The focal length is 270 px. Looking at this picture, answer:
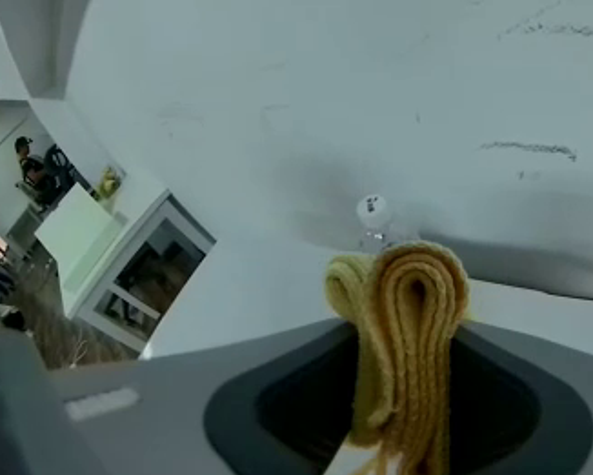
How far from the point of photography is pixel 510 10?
96 mm

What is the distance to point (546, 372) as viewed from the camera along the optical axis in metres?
0.052

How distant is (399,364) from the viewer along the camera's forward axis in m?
0.087

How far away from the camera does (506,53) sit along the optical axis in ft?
0.387

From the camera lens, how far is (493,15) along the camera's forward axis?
0.106 metres

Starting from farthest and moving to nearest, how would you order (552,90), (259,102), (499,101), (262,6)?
1. (259,102)
2. (262,6)
3. (499,101)
4. (552,90)

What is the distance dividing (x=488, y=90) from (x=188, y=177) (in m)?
0.792

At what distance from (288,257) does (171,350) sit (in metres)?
0.123

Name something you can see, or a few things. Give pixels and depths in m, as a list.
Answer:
- folded cloth (408, 343): 0.087 m

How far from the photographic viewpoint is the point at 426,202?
286mm

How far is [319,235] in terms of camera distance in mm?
538

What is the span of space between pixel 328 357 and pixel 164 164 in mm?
928

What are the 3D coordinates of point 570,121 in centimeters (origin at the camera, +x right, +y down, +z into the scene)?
(18.7, -7.9, 11.6)

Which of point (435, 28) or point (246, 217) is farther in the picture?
point (246, 217)

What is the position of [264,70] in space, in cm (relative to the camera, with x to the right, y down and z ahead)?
(-4.6, -18.0, 28.3)

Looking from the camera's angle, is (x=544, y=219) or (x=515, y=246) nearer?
(x=544, y=219)

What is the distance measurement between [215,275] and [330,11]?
0.239 meters

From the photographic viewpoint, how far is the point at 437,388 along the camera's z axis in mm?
85
